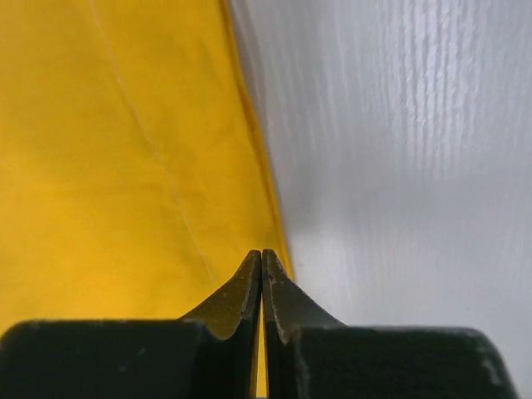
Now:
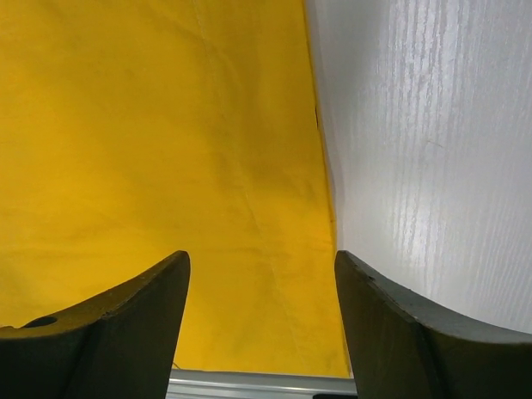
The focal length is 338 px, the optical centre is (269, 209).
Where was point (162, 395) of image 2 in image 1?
on the gripper
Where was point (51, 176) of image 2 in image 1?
out of view
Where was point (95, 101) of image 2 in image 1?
out of view
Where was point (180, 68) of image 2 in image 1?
out of view
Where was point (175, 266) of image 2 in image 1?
on the gripper
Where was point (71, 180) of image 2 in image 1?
out of view
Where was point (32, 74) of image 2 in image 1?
out of view
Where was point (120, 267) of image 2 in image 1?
[70, 211]
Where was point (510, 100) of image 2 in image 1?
out of view
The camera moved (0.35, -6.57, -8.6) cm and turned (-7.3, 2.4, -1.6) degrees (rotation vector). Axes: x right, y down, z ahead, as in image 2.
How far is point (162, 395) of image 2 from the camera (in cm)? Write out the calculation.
In image 1: it moves with the camera, so can't triangulate
Depth by eye ≈ 11.2 cm
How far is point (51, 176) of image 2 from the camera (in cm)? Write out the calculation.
In image 1: out of view, so can't triangulate
Depth by eye ≈ 19.6 cm
